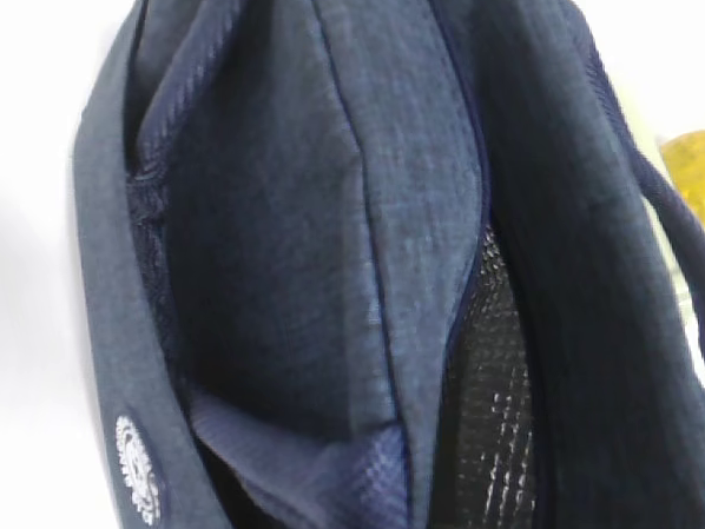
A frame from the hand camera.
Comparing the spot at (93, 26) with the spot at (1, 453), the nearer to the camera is the spot at (1, 453).
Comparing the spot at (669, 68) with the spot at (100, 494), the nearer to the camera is the spot at (100, 494).
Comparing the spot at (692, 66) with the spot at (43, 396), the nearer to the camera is the spot at (43, 396).
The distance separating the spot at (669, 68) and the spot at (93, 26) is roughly 39.5cm.
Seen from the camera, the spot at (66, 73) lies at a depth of 29.7cm.
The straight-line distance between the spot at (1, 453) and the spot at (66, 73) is 18.3cm.
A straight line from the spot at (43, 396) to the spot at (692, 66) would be 48.4cm long.
